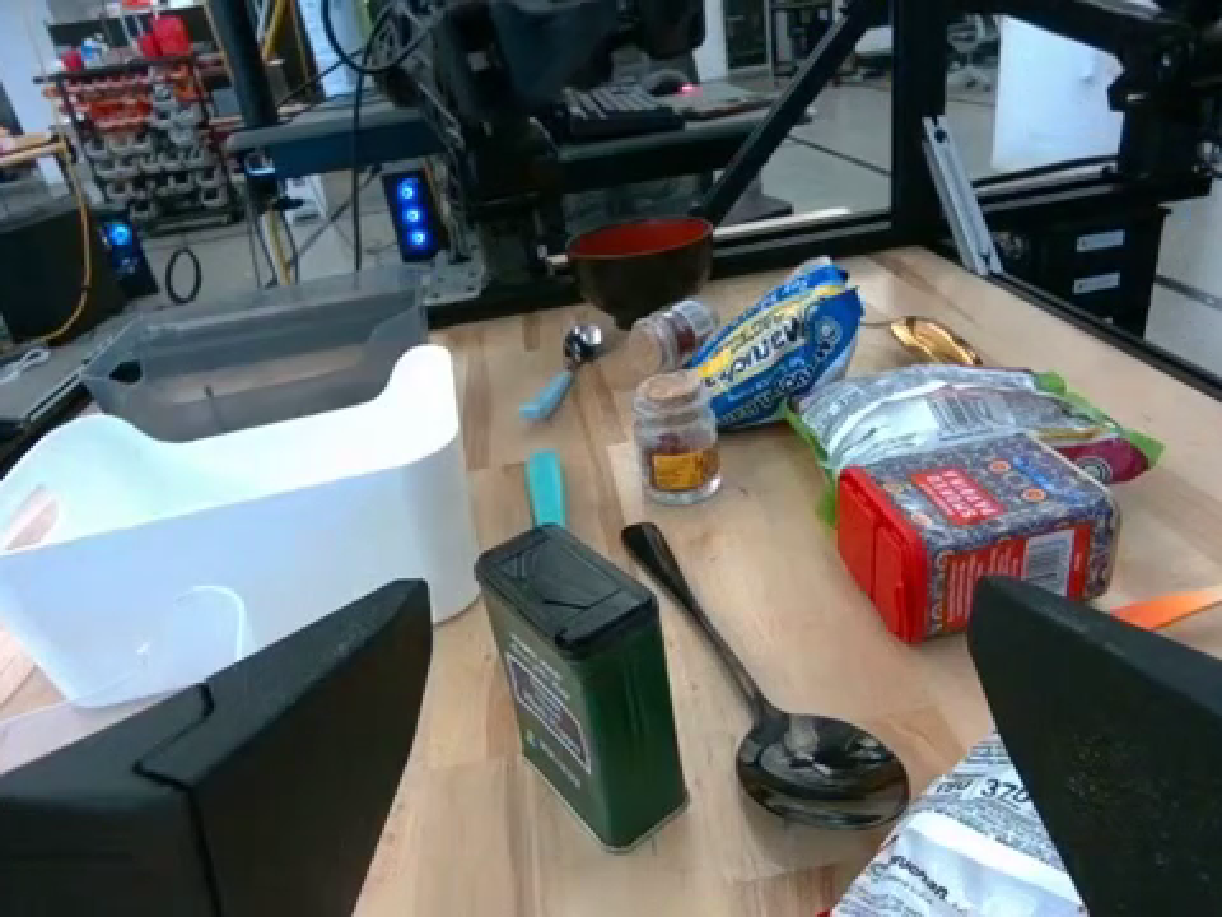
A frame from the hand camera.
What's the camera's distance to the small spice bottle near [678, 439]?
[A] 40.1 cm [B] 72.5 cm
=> A
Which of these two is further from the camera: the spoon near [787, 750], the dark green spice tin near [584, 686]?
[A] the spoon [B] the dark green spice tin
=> A
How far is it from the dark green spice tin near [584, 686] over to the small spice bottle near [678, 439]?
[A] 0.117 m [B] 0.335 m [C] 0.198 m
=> C
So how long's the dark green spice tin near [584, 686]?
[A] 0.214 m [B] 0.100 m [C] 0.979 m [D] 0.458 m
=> B
